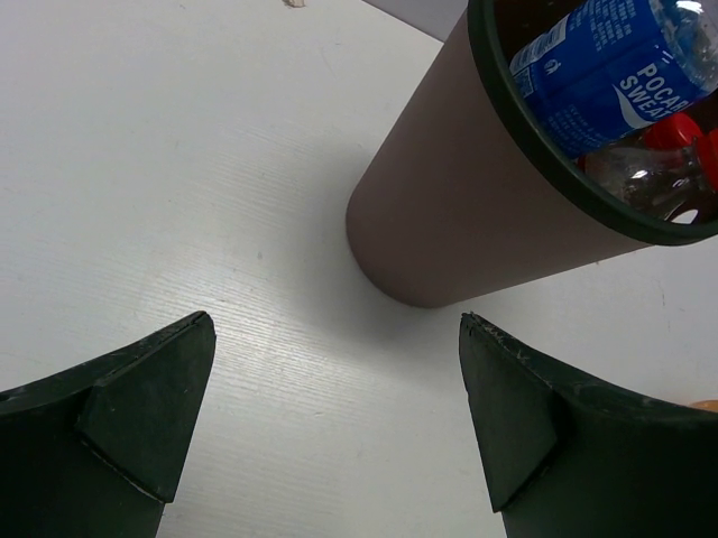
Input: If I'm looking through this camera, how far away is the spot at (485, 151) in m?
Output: 0.222m
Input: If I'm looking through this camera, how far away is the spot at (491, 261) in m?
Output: 0.284m
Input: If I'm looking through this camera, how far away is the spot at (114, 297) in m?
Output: 0.340m
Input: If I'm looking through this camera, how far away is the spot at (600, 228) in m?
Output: 0.210m
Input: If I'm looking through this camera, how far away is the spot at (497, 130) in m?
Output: 0.209m
